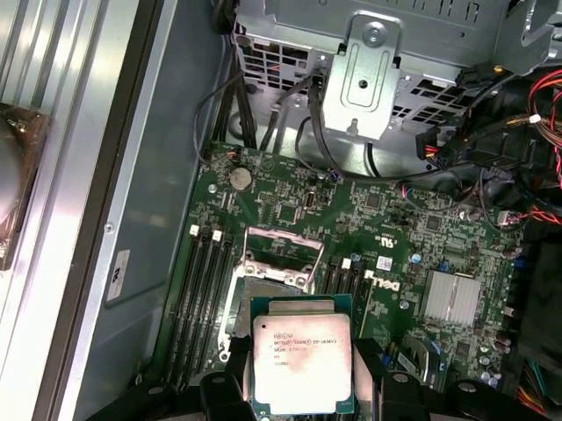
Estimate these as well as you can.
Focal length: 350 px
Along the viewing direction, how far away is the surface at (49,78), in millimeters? 342 mm
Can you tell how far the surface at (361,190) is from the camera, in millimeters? 320 mm
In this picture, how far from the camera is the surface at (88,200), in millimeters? 169 mm
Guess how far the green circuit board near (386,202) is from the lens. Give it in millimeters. 320 mm
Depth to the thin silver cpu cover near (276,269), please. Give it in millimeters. 308 mm
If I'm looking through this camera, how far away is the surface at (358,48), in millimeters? 241 mm
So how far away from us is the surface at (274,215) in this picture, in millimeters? 319 mm
